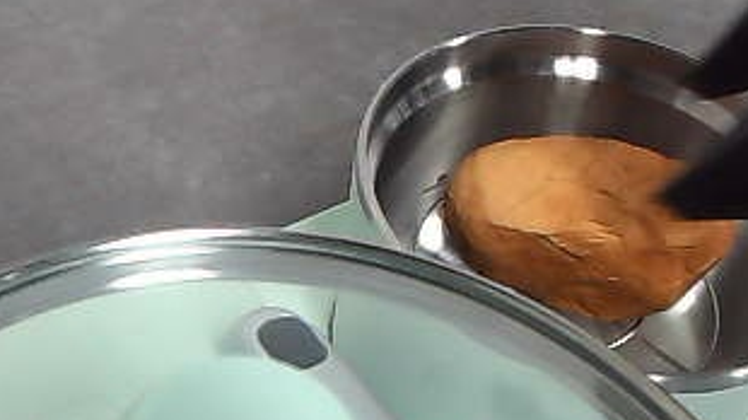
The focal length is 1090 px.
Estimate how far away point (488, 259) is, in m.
0.374
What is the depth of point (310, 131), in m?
0.569
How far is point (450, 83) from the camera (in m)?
0.405
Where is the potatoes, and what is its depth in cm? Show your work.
Position in the image: (585, 228)
Opposite edges: (448, 187), (718, 261)
Size in the image = √((718 − 448)² + (261 − 187)²) = 280 px
Real size ≈ 9.1 cm
Distance = focal length × real size / size in the image = 1090 × 9.1 / 280 = 35.4 cm
